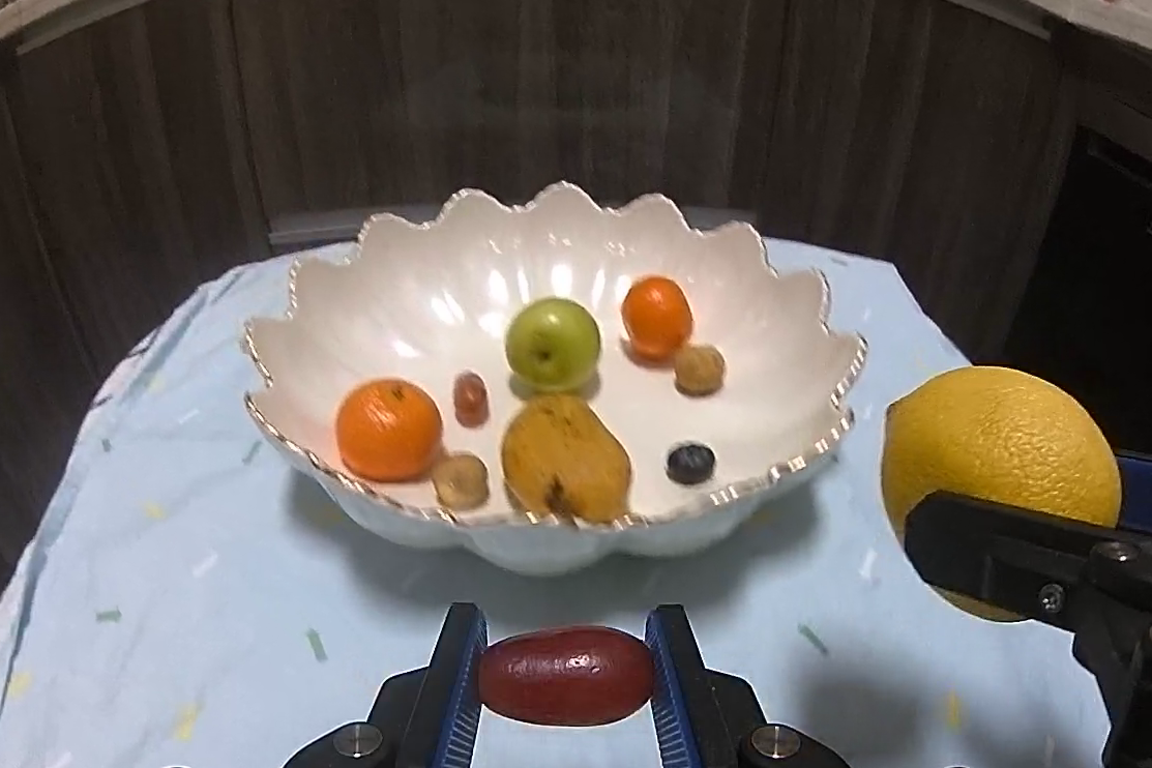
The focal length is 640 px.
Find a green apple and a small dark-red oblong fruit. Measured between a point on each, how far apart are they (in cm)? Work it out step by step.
Green apple: at (554, 345), depth ≈ 30.3 cm
Small dark-red oblong fruit: at (566, 676), depth ≈ 10.7 cm
Offset across the image ≈ 9.4 cm
Depth offset = 30.3 - 10.7 = 19.6 cm
Distance = √(offset across the image² + depth offset²) = √(9.4² + 19.6²) = 21.7 cm
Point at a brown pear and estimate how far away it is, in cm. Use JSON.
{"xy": [566, 458], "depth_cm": 24.4}
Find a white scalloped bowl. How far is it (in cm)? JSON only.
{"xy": [728, 422], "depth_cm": 31.4}
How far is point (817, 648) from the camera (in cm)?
22.7
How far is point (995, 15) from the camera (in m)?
0.469
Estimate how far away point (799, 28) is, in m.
0.524
